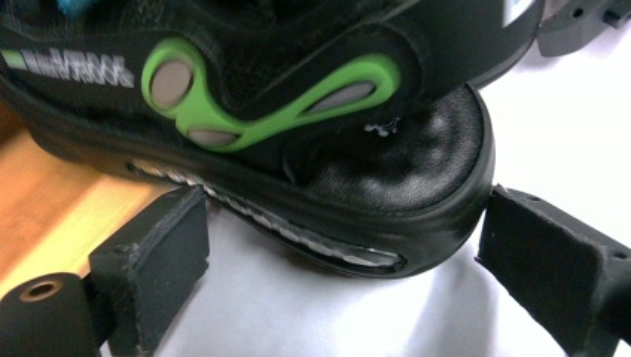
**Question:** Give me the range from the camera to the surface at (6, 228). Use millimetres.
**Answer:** Approx. 118 millimetres

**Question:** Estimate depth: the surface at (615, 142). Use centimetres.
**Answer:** Approx. 12.0 centimetres

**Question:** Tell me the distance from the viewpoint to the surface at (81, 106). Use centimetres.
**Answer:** Approx. 8.1 centimetres

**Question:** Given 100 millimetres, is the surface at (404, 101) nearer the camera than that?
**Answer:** Yes

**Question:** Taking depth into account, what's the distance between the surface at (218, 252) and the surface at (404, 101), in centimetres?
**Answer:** Approx. 8.0 centimetres

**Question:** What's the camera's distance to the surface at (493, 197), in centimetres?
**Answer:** Approx. 8.2 centimetres

